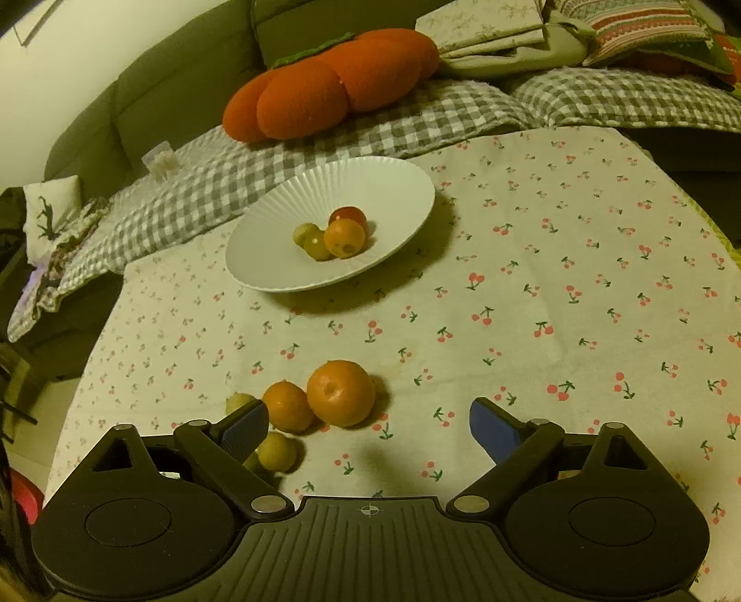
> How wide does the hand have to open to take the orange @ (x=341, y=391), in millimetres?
41 mm
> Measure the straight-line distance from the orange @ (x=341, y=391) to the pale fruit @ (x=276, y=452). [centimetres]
5.9 cm
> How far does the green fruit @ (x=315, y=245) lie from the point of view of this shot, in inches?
12.2 in
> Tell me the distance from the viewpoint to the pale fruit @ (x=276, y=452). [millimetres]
199 mm
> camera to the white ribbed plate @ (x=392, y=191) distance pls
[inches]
13.1 in
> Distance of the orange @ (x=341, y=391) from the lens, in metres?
0.197 m
